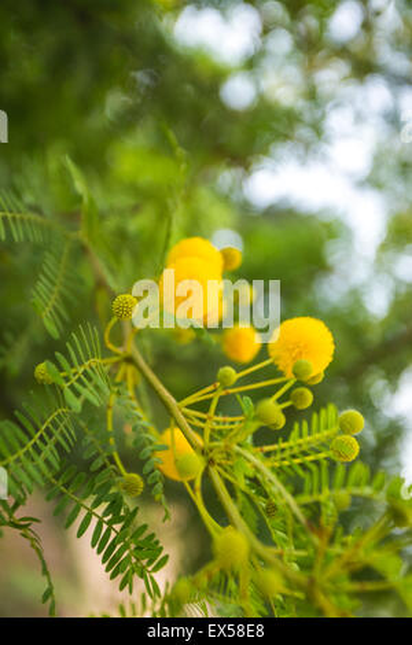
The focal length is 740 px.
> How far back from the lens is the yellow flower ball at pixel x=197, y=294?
14.0 cm from the camera.
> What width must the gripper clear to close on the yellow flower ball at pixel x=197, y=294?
Maybe 1.2 cm.
